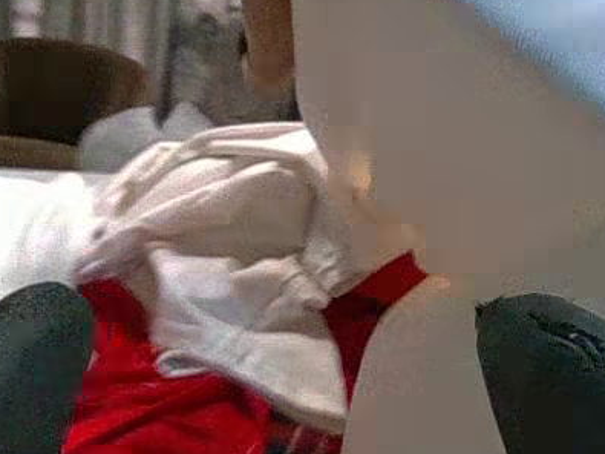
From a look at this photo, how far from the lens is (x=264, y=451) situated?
248 millimetres

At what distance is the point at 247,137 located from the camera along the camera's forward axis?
36.2 cm

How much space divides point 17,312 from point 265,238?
246mm

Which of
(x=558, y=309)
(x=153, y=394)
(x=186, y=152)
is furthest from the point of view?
(x=186, y=152)

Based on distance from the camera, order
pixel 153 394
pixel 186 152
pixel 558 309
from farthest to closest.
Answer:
pixel 186 152 → pixel 153 394 → pixel 558 309

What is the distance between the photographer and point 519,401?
0.088 meters

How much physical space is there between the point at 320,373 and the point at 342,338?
33 mm

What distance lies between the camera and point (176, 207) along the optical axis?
0.329 metres

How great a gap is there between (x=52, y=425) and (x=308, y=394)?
20.3 centimetres

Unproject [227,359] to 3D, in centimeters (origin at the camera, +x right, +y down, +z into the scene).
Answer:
(-3.2, 5.8, 26.4)

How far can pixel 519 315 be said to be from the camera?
9.2cm

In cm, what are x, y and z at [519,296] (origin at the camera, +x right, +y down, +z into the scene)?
(3.3, 1.1, 9.8)

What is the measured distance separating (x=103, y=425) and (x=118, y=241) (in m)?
0.114

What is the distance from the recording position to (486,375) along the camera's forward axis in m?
0.099

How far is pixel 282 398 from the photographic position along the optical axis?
0.262 m

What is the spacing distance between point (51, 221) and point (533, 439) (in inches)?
12.58

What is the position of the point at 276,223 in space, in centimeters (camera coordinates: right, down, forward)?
(-1.3, -0.1, 32.5)

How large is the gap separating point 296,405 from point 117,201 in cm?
18.0

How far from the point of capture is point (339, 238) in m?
0.324

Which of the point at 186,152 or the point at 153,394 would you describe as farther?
the point at 186,152

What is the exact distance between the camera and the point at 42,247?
1.091 feet

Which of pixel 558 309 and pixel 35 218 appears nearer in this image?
pixel 558 309
